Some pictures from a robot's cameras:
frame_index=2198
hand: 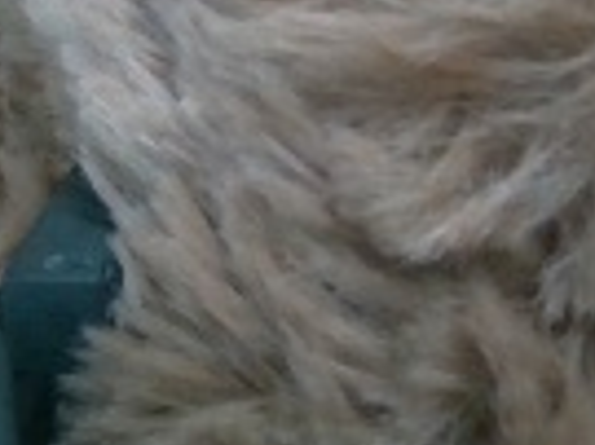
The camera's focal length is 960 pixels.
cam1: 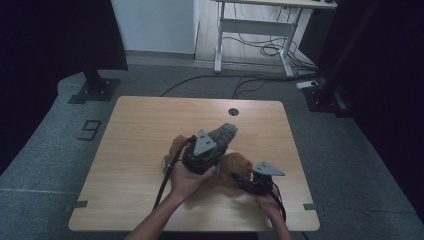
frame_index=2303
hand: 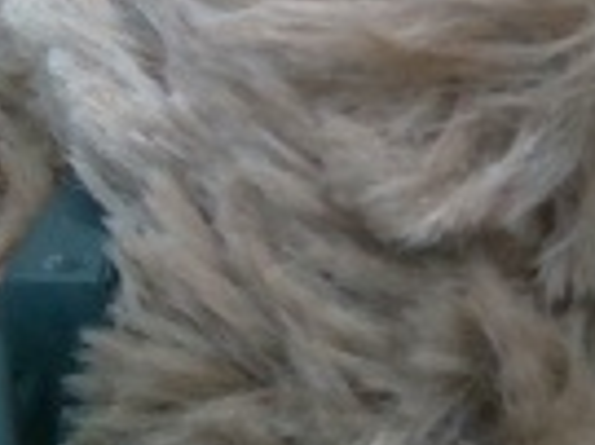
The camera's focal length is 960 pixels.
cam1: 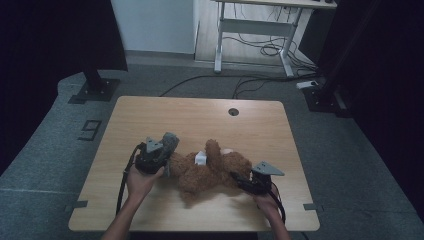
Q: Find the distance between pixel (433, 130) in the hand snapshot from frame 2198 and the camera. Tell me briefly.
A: I'd estimate 7.2 cm.
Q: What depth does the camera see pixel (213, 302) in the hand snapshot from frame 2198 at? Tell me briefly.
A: About 7.5 cm.
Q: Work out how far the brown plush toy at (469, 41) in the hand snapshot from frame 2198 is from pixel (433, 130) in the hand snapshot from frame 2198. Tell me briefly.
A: About 0.7 cm apart.
